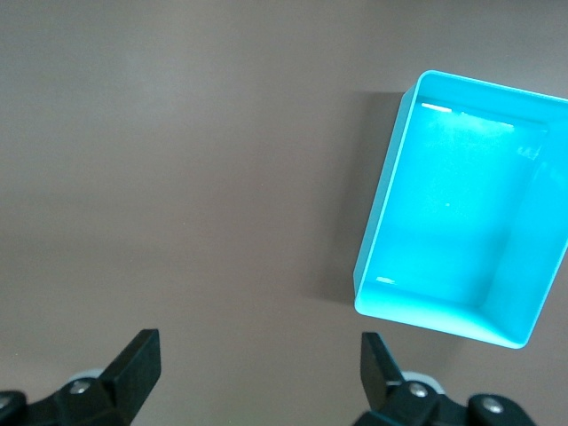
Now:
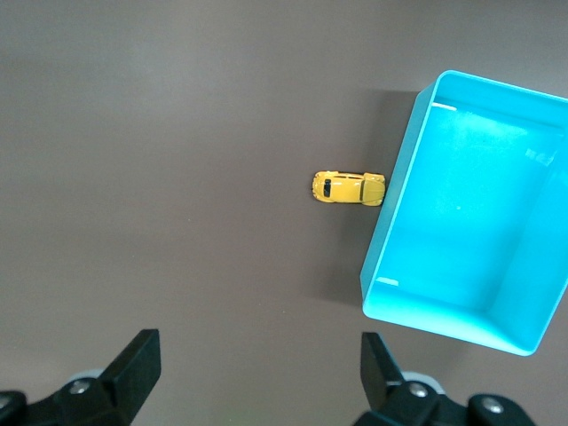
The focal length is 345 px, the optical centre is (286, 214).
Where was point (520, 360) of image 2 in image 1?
[512, 353]
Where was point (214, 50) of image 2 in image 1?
[204, 58]
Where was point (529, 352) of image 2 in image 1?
[520, 345]
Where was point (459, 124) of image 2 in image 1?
[445, 123]
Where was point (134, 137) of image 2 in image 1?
[129, 144]
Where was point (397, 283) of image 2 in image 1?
[391, 281]
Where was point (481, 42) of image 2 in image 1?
[463, 42]
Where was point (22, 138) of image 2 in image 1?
[21, 148]
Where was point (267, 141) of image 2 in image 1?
[258, 145]
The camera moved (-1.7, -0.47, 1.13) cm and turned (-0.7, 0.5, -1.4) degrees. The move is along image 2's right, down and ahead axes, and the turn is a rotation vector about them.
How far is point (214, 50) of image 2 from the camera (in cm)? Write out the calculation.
In image 1: (204, 58)
Lens distortion: small
Without the rotation = (204, 58) rotated by (0.7, -0.5, 1.4) degrees = (204, 51)
Disparity in x = 204 - 214 = -10 px
Pixels from centre = 204 - 286 = -82 px
Depth = (focal length * move right - pixels from centre * move ahead) / disparity = (345 * (-1.7) - (-82) * 1.13) / (-10) = (-586.5 - (-92.66)) / (-10) = -493.84 / (-10) = 49.4 cm
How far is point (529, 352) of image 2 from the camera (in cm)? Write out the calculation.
In image 1: (520, 345)
Lens distortion: small
Without the rotation = (520, 345) rotated by (0.7, -0.5, 1.4) degrees = (511, 345)
Disparity in x = 511 - 529 = -18 px
Pixels from centre = 511 - 286 = 225 px
Depth = (focal length * move right - pixels from centre * move ahead) / disparity = (345 * (-1.7) - 225 * 1.13) / (-18) = (-586.5 - 254.25) / (-18) = -840.75 / (-18) = 46.7 cm
